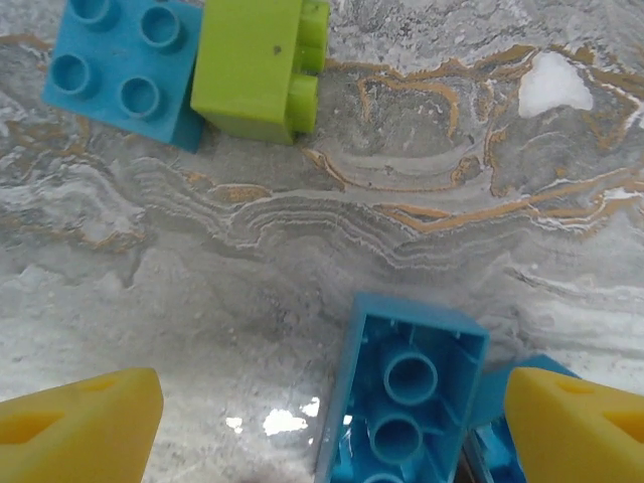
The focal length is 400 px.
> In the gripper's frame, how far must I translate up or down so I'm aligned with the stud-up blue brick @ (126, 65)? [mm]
up 69 mm
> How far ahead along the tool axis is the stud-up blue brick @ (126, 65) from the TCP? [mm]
30 mm
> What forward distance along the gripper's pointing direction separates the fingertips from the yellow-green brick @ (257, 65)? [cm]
1.8 cm
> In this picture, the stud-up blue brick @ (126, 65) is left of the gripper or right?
left
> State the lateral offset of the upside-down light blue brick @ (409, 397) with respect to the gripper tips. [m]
right 0.019 m
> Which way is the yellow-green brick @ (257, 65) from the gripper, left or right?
left
